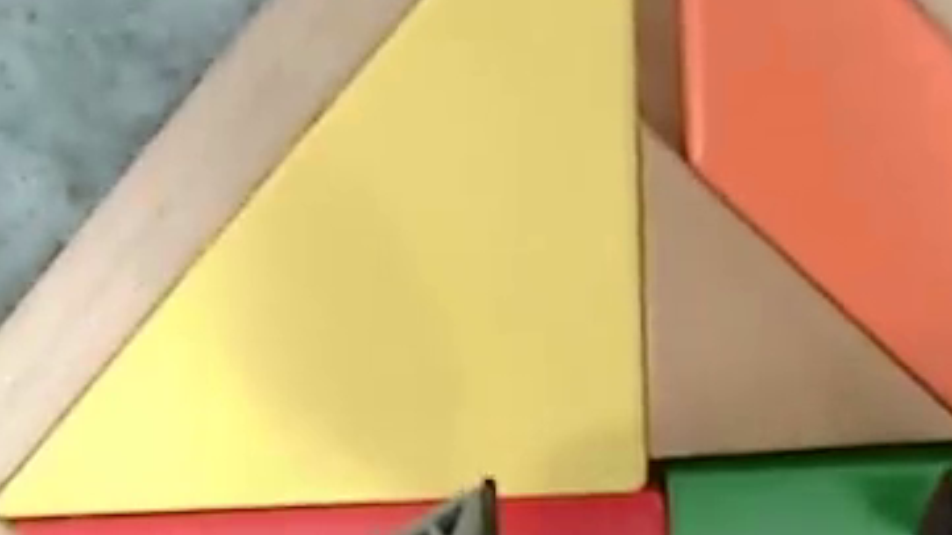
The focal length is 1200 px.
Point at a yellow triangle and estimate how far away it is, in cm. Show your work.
Location: (407, 325)
Opposite edges: (300, 139), (642, 430)
Size in pixels = sqrt((642 - 300)^2 + (430 - 139)^2) = 449 px
True size ≈ 4.2 cm
Depth = focal length * true size / size in pixels = 1200 * 4.2 / 449 = 11.2 cm
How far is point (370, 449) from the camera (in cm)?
11.8
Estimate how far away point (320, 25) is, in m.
0.105
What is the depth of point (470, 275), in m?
0.112
